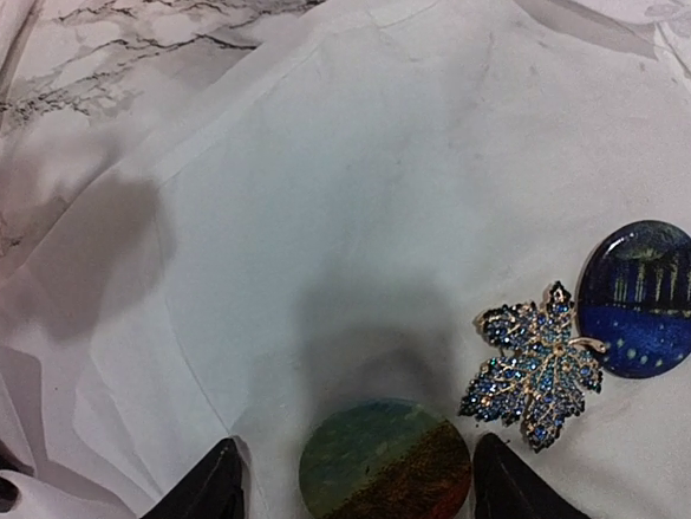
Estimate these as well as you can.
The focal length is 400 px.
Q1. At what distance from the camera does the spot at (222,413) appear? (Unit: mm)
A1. 99

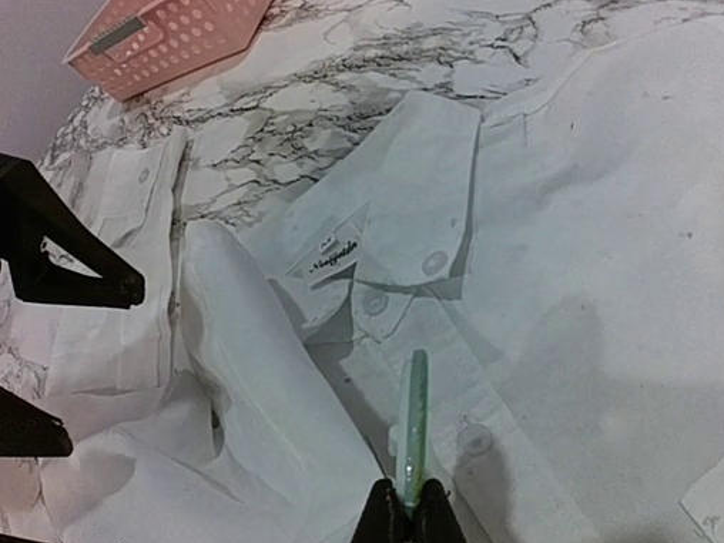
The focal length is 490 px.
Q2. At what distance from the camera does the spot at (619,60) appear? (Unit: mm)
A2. 201

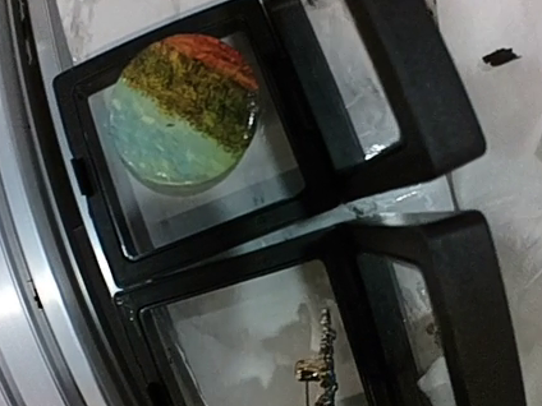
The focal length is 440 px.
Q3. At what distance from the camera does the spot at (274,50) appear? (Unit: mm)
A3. 123

